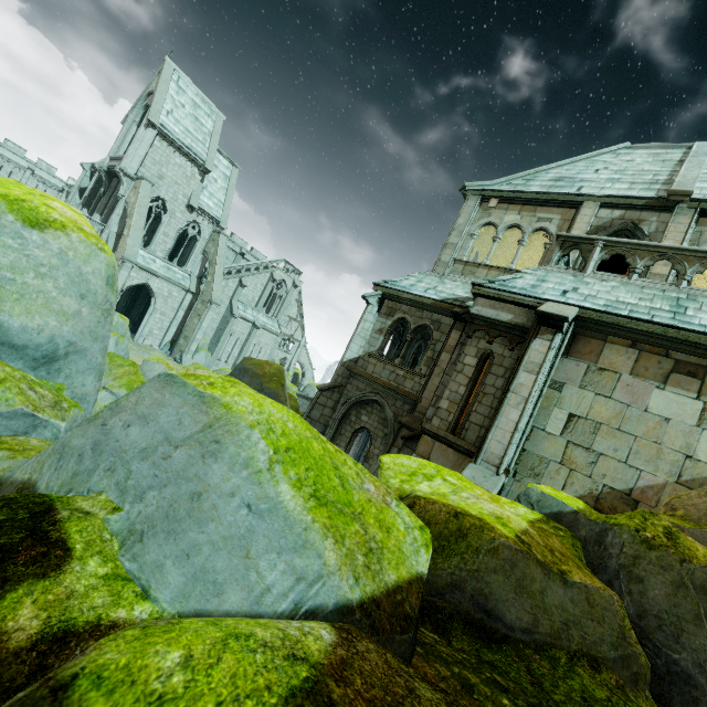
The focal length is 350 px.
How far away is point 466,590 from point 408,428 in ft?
30.6

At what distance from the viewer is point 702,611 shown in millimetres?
3545

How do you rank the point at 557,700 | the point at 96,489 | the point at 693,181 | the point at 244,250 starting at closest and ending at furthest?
1. the point at 96,489
2. the point at 557,700
3. the point at 693,181
4. the point at 244,250

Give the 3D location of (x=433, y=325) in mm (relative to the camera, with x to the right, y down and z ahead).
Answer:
(2984, -1050, 13172)

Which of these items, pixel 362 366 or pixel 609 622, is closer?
pixel 609 622

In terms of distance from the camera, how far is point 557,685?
2246 mm

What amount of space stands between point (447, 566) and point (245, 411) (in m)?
1.95

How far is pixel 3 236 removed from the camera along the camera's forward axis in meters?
3.24

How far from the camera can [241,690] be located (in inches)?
31.3

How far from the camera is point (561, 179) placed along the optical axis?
14727mm

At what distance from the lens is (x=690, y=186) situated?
11.5 meters

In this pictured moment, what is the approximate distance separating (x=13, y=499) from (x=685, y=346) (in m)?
10.4

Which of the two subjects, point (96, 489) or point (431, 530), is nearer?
point (96, 489)

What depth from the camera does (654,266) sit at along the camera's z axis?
10977 mm

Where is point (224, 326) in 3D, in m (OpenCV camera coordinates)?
(-12.95, -2.72, 35.56)

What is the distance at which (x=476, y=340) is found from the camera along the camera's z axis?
9.99 m

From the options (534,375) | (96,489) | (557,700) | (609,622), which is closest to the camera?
(96,489)

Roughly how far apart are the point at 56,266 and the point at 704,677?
24.3 feet

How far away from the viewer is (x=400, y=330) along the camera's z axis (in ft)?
53.8

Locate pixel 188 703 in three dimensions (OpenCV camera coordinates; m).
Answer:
(-0.35, 0.74, 0.75)

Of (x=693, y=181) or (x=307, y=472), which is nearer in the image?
(x=307, y=472)

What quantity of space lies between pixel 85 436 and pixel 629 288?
11.1m

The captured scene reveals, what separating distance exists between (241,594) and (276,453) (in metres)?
0.66
